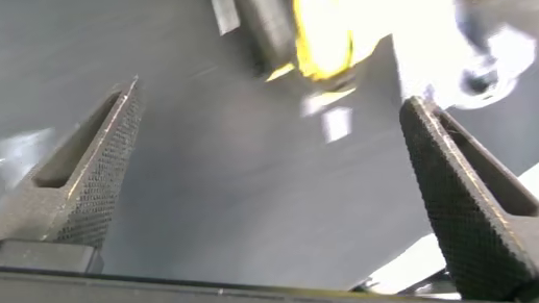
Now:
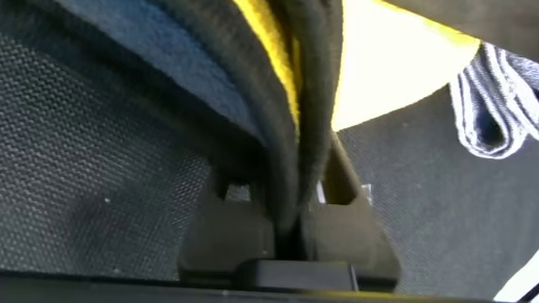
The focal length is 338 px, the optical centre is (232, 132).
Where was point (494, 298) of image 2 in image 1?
[424, 237]
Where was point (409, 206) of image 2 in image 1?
[363, 139]
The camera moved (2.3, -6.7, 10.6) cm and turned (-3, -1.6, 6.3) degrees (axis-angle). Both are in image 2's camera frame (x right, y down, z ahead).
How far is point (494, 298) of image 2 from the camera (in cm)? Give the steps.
Match in image 1: (424, 237)
Lens distortion: small
Without the rotation = (424, 237) rotated by (3, 1.6, -6.3) degrees = (444, 197)
Shift in y = 197 − 298 = -101 px
Pixels from centre = 197 − 132 = 65 px
Depth = (focal length × move down − pixels from centre × move ahead) ÷ shift = (338 × (-6.7) − 65 × 10.6) ÷ (-101) = (-2264.6 − 689) ÷ (-101) = -2953.6 ÷ (-101) = 29.2 cm
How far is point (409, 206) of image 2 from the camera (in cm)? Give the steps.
Match in image 1: (363, 139)
Lens distortion: small
Without the rotation = (363, 139) rotated by (3, 1.6, -6.3) degrees = (373, 106)
Shift in y = 106 − 206 = -100 px
Pixels from centre = 106 − 132 = -26 px
Depth = (focal length × move down − pixels from centre × move ahead) ÷ shift = (338 × (-6.7) − (-26) × 10.6) ÷ (-100) = (-2264.6 − (-275.6)) ÷ (-100) = -1989 ÷ (-100) = 19.9 cm
